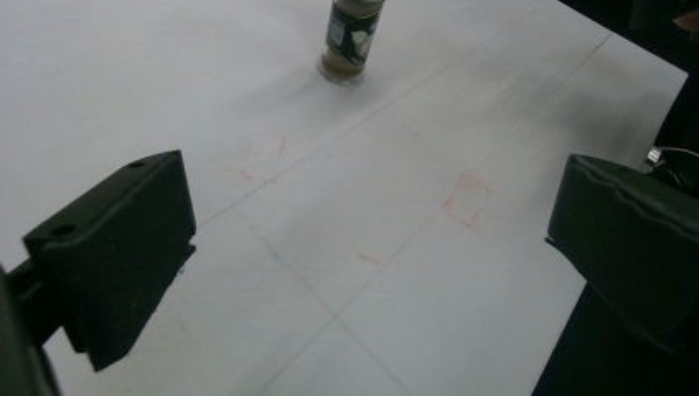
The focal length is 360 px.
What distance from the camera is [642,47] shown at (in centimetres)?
49.2

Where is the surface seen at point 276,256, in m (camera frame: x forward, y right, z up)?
(0.211, -0.043, -0.034)

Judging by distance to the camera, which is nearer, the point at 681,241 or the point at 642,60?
the point at 681,241

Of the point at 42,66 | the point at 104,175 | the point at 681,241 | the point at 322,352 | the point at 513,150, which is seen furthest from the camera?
the point at 513,150

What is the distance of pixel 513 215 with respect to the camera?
0.27 meters

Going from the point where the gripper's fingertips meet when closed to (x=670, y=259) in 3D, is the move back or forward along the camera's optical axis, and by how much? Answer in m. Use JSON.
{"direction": "back", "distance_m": 0.048}

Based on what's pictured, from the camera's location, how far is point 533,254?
0.837 ft

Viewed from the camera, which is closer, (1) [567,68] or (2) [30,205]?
(2) [30,205]

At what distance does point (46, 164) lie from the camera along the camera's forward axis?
0.689 feet

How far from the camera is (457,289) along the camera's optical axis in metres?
0.23

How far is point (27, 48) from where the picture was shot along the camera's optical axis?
0.25m

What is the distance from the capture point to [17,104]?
0.23 meters

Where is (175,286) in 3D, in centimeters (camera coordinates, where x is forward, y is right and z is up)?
(19.0, -9.3, -4.7)

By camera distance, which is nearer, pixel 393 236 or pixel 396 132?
pixel 393 236

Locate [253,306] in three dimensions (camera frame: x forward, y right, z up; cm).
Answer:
(19.3, -5.2, -5.8)

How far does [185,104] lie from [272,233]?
0.395ft

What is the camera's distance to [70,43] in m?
0.27

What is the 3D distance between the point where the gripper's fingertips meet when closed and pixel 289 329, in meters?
0.12

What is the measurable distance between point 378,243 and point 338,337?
0.06 metres

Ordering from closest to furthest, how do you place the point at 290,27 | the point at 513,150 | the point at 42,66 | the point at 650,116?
the point at 42,66, the point at 513,150, the point at 290,27, the point at 650,116

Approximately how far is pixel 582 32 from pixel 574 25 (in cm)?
1.4

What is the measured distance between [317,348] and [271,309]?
0.107ft

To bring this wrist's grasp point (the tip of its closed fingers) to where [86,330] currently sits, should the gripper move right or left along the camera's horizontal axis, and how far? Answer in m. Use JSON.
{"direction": "left", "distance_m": 0.049}

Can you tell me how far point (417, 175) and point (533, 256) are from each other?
0.10 m

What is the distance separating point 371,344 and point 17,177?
22.1cm

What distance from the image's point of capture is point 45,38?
26.2 centimetres

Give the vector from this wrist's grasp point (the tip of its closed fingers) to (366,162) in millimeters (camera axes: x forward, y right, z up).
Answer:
(158, 8, 22)
